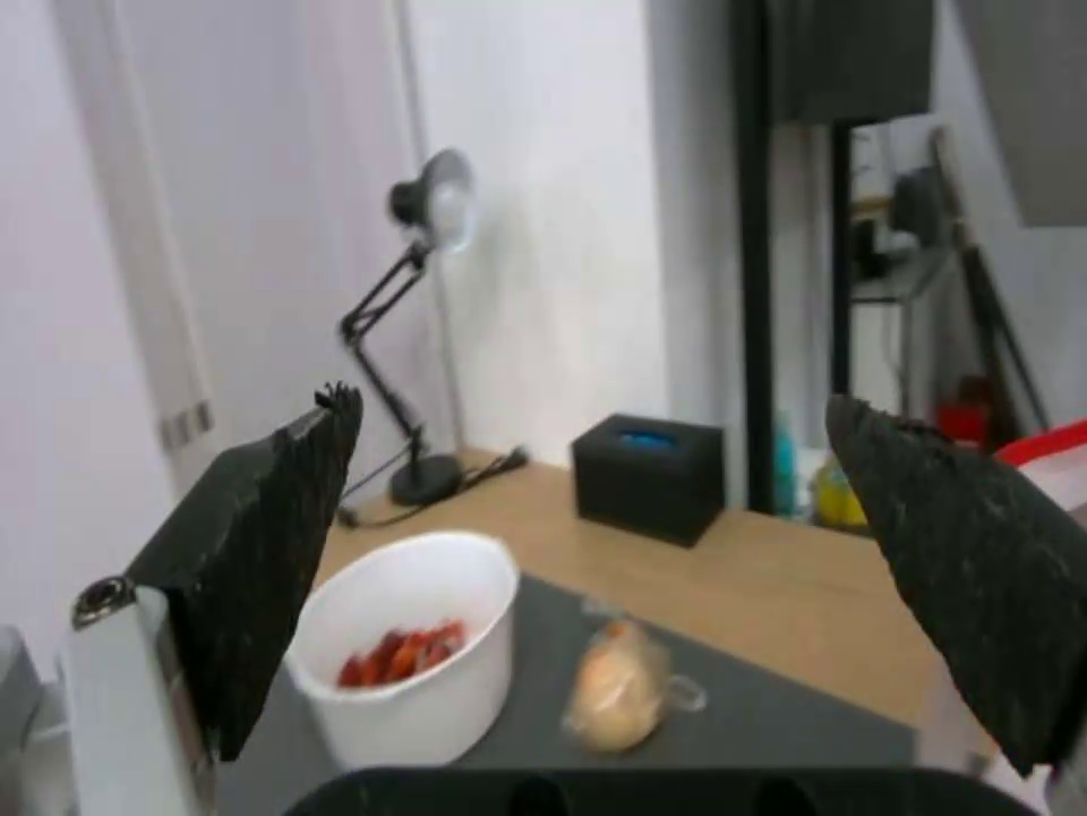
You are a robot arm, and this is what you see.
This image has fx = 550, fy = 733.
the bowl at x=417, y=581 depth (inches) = 26
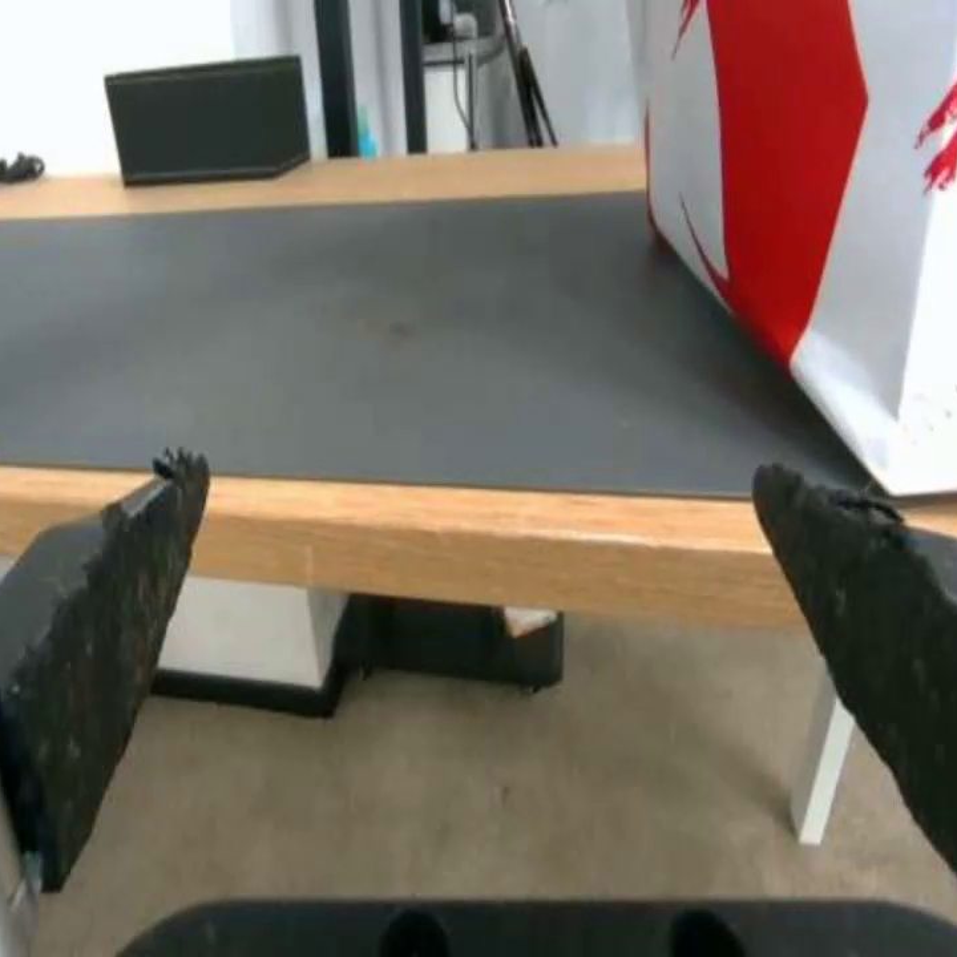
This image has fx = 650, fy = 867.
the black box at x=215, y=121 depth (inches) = 29
